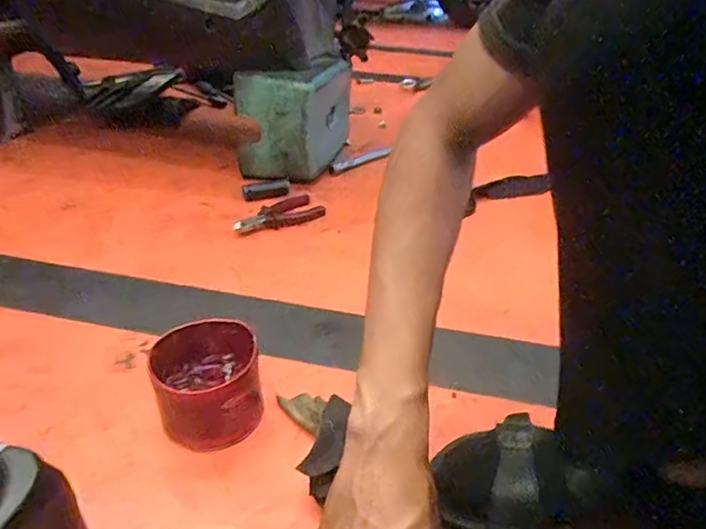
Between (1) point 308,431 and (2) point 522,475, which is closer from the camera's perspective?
(2) point 522,475

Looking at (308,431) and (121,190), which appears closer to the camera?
(308,431)

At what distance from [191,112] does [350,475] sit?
1211 millimetres

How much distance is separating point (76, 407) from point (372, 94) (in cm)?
114.1

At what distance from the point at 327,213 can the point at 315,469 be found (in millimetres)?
511

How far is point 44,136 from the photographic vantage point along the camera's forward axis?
3.892 ft

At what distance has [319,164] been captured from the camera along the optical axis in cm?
105.9

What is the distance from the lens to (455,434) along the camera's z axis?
569 millimetres

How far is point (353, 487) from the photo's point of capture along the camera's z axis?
323mm

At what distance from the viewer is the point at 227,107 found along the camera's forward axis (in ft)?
4.380

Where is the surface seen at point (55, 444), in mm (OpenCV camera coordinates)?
(-281, 170, 492)

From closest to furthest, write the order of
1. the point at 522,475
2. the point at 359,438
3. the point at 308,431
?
the point at 359,438 < the point at 522,475 < the point at 308,431

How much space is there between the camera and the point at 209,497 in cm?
45.5

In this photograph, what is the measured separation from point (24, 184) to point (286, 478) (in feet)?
2.409

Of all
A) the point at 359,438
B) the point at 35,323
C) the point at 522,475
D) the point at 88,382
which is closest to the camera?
the point at 359,438

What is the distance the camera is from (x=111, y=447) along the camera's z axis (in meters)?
0.493

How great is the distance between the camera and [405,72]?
154.3cm

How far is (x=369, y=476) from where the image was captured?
32.1 centimetres

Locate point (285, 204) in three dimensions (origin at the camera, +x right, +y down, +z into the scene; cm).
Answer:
(-11.3, -10.1, 87.5)

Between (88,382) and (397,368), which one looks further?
(88,382)

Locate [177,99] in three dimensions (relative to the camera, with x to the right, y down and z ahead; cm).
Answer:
(-44.0, -41.6, 130.6)

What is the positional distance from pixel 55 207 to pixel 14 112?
340 mm

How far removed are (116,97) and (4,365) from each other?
71.9cm
